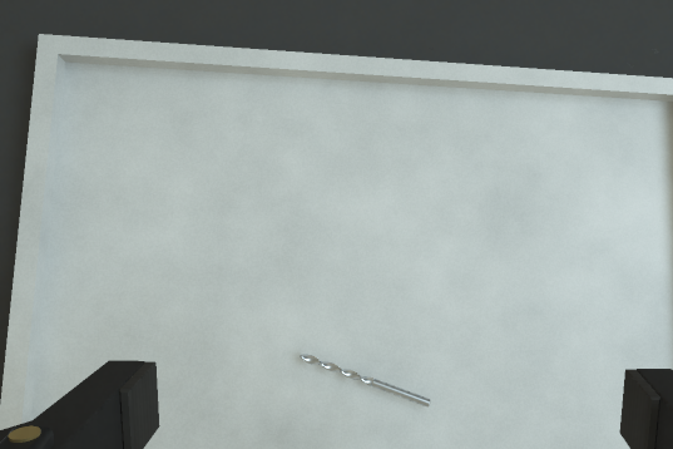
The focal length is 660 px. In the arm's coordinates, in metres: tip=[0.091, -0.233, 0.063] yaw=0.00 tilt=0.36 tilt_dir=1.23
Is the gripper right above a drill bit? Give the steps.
Drill bit: at (370, 380)
Spot straight below the gripper: (353, 365)
Gap right in the image: about 0.007 m
Gap up in the image: about -0.006 m
Image right, in the arm's axes = (cos(yaw), sin(yaw)) = (cos(0.00), sin(0.00)) = (1.000, 0.000)
Image up, in the arm's axes = (-sin(yaw), cos(yaw)) = (0.000, 1.000)
Move = gap right * image right + gap up * image up = 0.007 * (1.000, 0.000) + (-0.006) * (0.000, 1.000) = (0.007, -0.006) m
New position = tip + move = (0.091, -0.233) + (0.007, -0.006) = (0.098, -0.239) m
Distance to move = sqrt(0.007^2 + (-0.006)^2) = 0.009 m
Lined up (within 0.02 m)? 0.009 < 0.02, so yes
